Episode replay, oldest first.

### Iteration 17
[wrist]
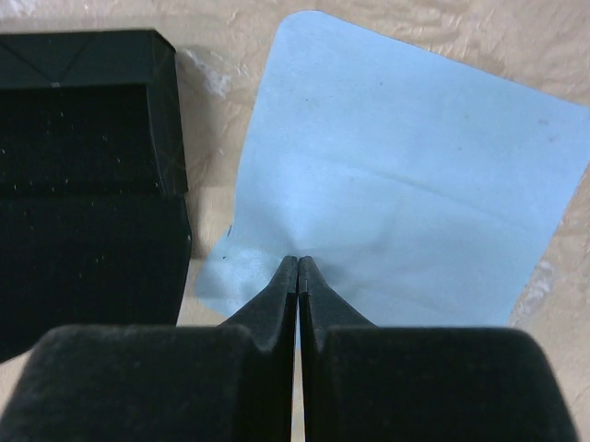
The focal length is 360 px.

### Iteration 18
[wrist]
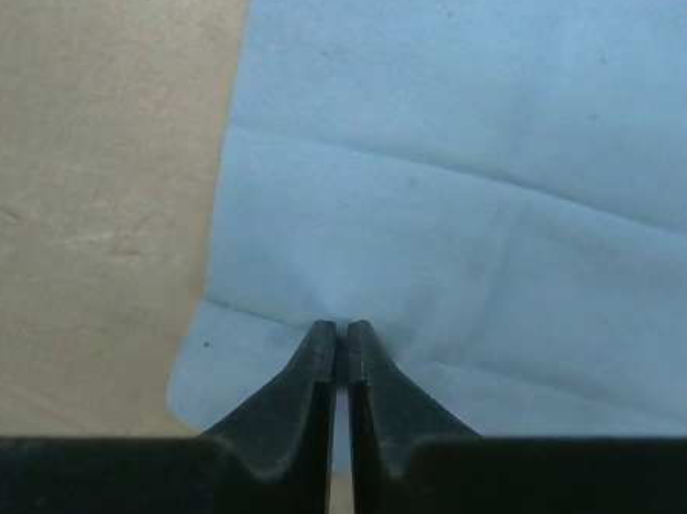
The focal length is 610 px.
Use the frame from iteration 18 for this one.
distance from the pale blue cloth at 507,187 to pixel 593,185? The straight-line distance between the pale blue cloth at 507,187 and pixel 593,185 is 2.1 cm.
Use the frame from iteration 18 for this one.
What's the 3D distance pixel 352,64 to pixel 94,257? Straight-line distance, pixel 352,64 to pixel 94,257: 7.7 cm.
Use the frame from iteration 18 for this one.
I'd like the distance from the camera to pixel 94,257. In camera coordinates, pixel 94,257 has a depth of 14.9 cm.
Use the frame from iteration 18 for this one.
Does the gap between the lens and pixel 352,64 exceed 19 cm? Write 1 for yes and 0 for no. 0
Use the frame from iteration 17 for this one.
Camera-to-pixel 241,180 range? Seen from the camera, pixel 241,180 lies at a depth of 14.5 cm.
